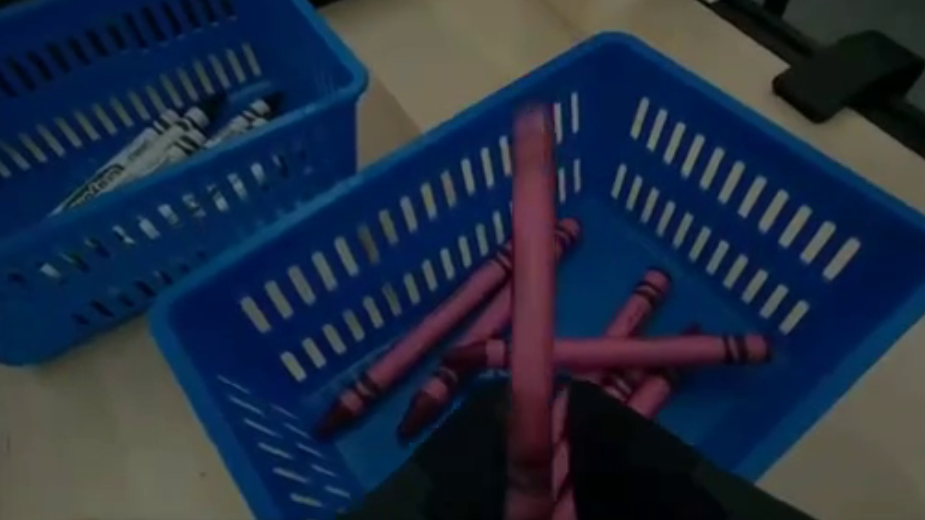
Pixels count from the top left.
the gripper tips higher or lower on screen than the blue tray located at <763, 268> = lower
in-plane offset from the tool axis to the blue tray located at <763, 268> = right: 0.07 m and up: 0.01 m
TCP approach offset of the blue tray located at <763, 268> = 0.07 m
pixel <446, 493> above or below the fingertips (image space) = below
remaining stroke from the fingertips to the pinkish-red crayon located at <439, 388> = 0.05 m
